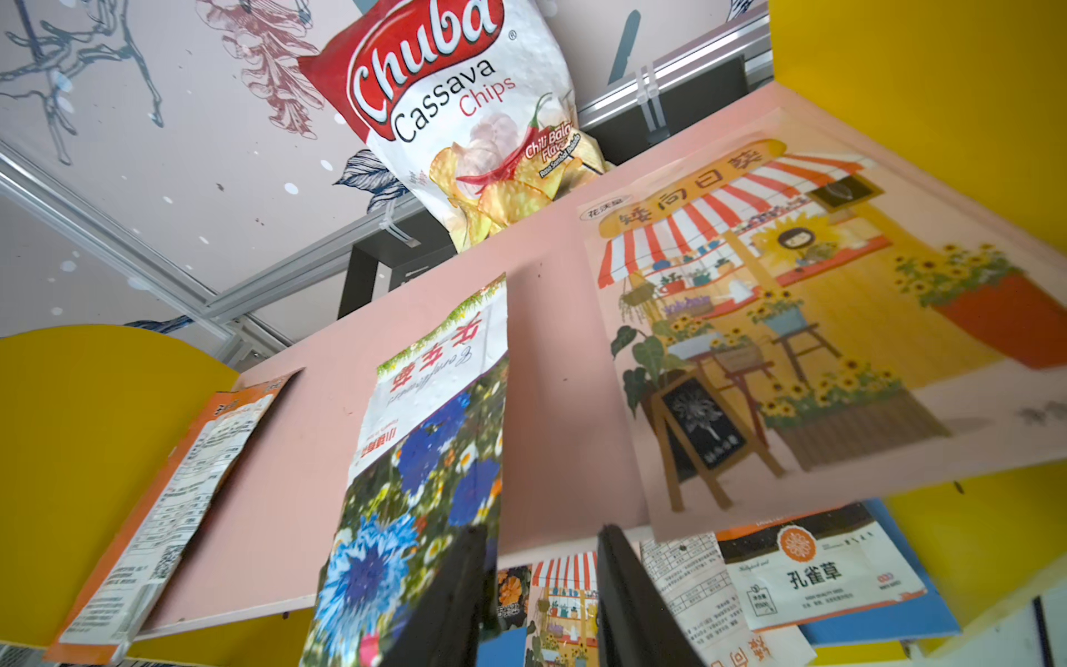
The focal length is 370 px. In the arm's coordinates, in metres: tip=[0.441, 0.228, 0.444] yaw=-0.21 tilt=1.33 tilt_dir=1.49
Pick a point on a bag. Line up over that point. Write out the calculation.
Bag: at (446, 77)
Where the gripper would land: (569, 568)
Gap right in the image ≈ -0.034 m
Gap up in the image ≈ 0.267 m
Image right, in the arm's axes = (cos(yaw), sin(yaw)) = (cos(-0.21), sin(-0.21)) = (0.978, -0.208)
Image up, in the arm's axes = (-sin(yaw), cos(yaw)) = (0.208, 0.978)
Move = gap right × image right + gap up × image up = -0.034 × (0.978, -0.208) + 0.267 × (0.208, 0.978) = (0.022, 0.268) m
Target = tip + move = (0.441, 0.228) + (0.022, 0.268) = (0.463, 0.496) m
Distance to move = √(0.022² + 0.268²) = 0.269 m
Already lined up (within 0.02 m)? 0.269 ≥ 0.02, so no
